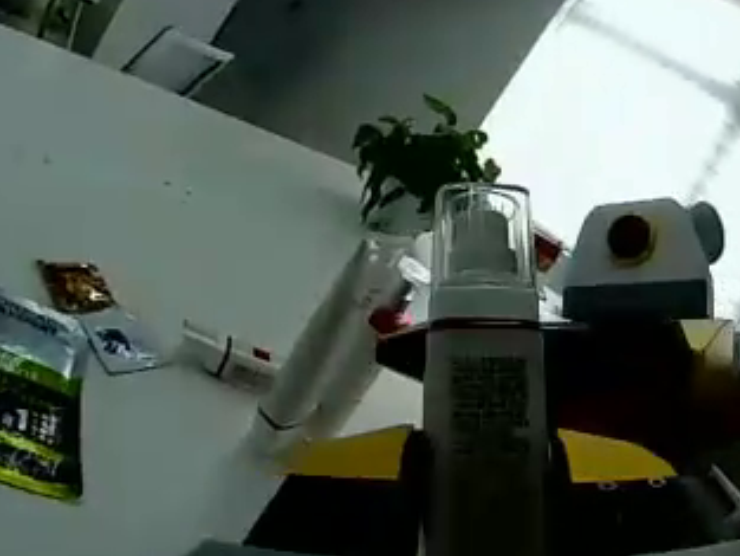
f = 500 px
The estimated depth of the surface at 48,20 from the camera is two hundred forty-six centimetres.
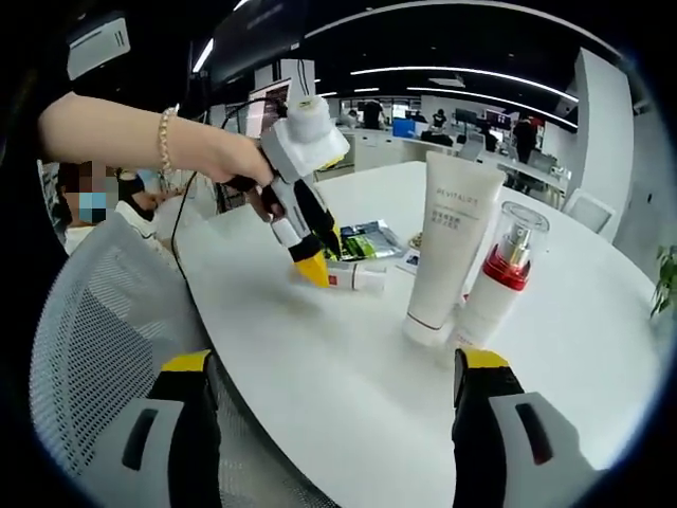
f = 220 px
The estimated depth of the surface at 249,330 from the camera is twenty-five centimetres.
